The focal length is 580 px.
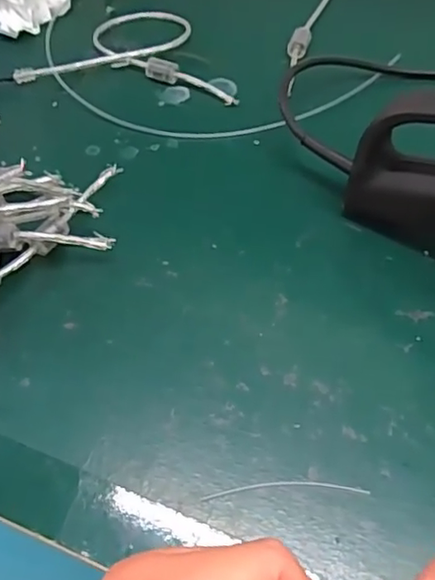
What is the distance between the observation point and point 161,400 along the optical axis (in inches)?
13.08

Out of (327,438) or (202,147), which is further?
(202,147)

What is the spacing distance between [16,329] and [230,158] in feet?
0.656

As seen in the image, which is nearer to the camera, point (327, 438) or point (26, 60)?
point (327, 438)

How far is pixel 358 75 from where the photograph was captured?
48.9cm

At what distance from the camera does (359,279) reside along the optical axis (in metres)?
0.379

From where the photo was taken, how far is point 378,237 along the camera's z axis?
1.305 ft

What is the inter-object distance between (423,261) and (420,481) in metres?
0.148

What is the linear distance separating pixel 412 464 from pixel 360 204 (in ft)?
0.555

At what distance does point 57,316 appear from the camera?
0.365 metres

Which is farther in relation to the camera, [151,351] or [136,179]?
[136,179]

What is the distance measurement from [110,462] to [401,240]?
0.238m

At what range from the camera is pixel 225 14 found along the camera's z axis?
1.793 feet

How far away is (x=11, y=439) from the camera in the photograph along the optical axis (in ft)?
1.034

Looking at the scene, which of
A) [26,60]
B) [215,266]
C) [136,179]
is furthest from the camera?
[26,60]

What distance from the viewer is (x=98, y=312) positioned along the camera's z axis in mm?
367

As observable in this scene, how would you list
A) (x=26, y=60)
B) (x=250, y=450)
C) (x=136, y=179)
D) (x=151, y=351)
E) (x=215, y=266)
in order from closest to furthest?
(x=250, y=450), (x=151, y=351), (x=215, y=266), (x=136, y=179), (x=26, y=60)

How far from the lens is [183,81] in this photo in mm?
489

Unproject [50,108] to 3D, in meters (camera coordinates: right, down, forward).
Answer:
(-0.136, -0.147, 0.477)

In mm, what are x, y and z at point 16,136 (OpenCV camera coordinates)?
(-157, -120, 458)

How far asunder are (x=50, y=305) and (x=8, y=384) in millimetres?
59

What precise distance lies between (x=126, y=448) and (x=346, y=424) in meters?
0.122

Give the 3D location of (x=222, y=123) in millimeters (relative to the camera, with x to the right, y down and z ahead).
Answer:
(3, -130, 466)
